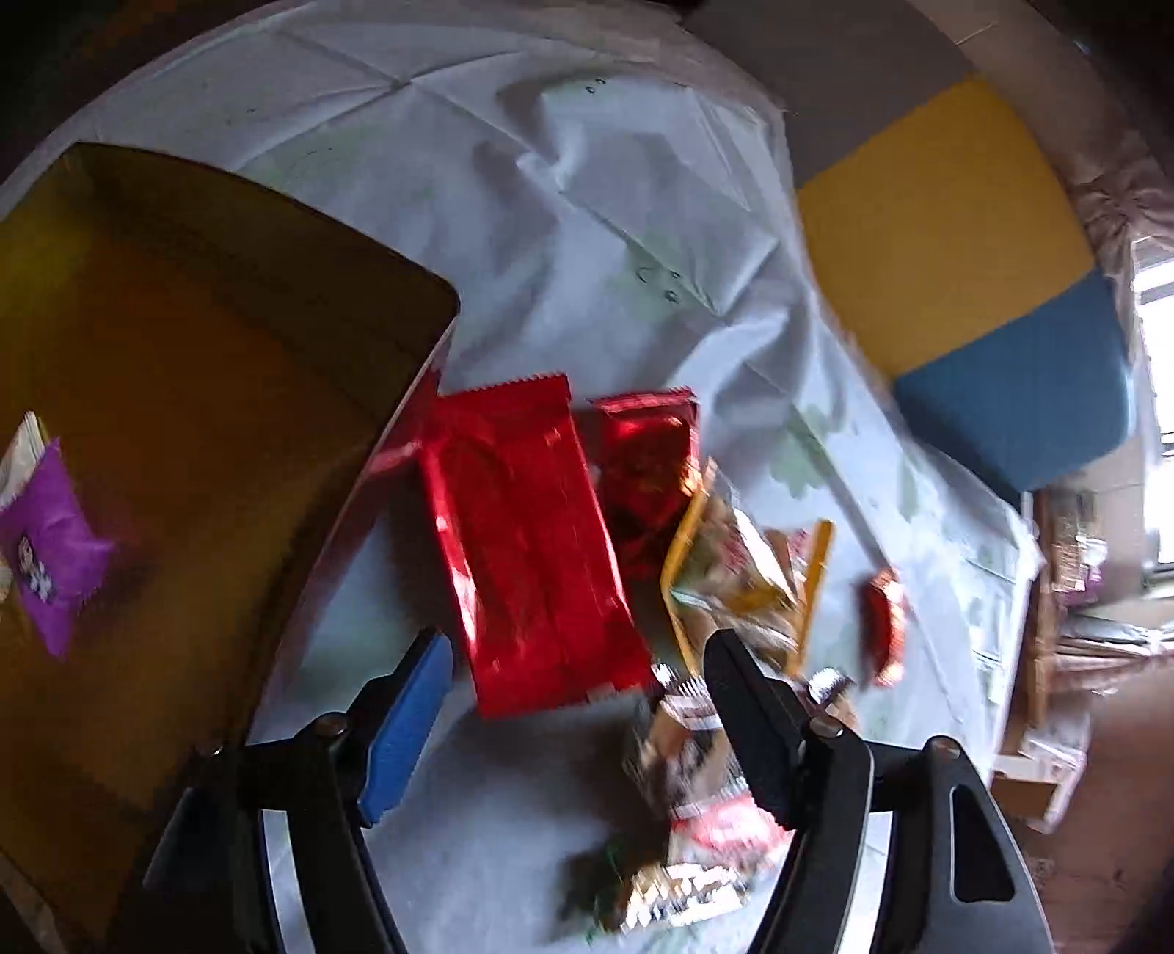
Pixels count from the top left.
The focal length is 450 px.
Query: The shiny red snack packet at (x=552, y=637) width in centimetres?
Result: 5.1 cm
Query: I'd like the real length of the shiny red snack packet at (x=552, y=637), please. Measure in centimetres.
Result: 10.9 cm
